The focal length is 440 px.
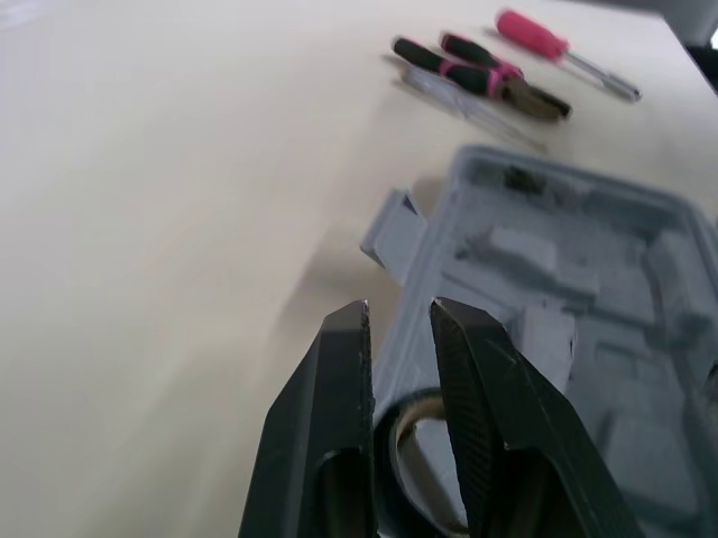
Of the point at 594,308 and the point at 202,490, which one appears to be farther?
the point at 594,308

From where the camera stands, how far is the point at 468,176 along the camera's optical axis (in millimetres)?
218

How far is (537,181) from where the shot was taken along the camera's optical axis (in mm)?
217

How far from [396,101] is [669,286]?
0.643 feet

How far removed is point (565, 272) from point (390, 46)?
0.282m

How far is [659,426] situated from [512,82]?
256 mm

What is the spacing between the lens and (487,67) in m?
0.335

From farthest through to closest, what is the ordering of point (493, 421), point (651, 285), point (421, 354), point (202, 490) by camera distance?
point (651, 285) > point (421, 354) > point (202, 490) > point (493, 421)

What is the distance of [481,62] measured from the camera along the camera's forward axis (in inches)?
13.58

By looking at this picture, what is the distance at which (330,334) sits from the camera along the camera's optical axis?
79mm

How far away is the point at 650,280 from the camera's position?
0.184m

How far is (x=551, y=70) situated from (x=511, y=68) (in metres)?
0.061

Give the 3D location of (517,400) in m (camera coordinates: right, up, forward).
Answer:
(0.023, -0.019, 0.064)

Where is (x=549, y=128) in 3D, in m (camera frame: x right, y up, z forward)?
(0.121, 0.091, 0.284)

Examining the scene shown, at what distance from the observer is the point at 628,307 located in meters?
0.173

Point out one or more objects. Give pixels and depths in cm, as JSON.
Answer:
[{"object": "pliers", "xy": [477, 70], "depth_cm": 32.7}]

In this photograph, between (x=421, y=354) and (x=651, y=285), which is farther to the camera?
(x=651, y=285)

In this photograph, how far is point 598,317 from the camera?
6.75 inches
